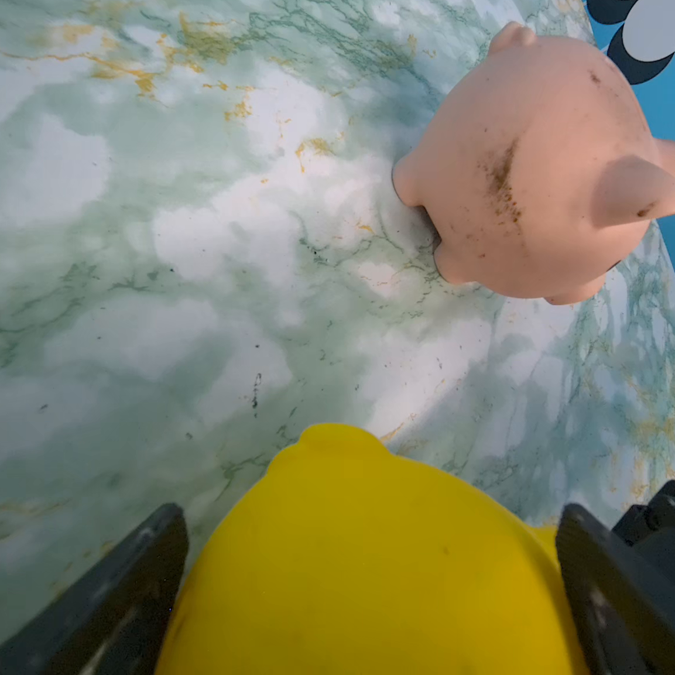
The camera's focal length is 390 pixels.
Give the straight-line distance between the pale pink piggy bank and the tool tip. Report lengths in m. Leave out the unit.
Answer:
0.135
